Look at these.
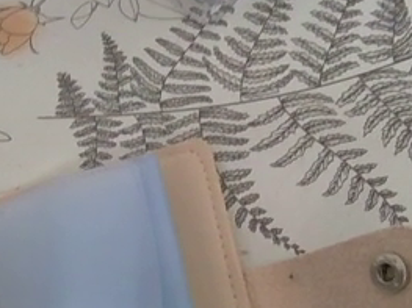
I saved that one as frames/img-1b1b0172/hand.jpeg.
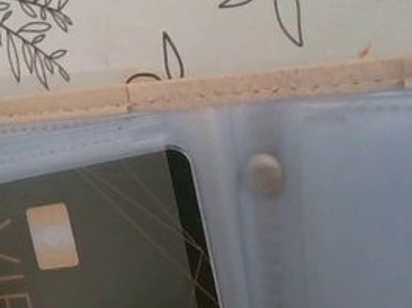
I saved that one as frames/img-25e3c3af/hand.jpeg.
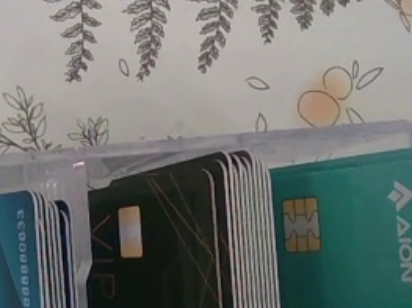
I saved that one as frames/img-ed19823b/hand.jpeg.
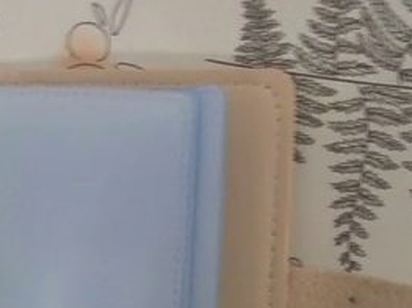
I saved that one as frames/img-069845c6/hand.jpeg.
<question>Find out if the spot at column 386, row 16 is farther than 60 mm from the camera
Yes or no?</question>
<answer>Yes.</answer>
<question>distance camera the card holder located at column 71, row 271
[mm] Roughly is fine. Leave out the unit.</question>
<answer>136</answer>
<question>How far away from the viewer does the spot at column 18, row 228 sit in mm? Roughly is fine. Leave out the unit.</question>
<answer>138</answer>
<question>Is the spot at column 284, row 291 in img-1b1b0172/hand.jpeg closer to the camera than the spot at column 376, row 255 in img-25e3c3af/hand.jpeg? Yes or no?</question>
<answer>No.</answer>
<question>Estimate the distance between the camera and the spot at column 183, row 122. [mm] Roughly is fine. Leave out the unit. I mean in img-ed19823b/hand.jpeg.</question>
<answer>181</answer>
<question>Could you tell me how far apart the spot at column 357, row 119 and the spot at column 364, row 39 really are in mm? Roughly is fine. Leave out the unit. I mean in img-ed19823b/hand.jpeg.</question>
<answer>24</answer>
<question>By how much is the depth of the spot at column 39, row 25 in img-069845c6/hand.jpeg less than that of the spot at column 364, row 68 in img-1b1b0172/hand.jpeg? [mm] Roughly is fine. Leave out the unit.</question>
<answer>50</answer>
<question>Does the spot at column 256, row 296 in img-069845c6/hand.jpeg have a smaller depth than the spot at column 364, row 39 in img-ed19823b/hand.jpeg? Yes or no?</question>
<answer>Yes.</answer>
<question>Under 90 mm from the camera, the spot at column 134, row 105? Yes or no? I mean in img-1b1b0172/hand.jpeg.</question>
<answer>No.</answer>
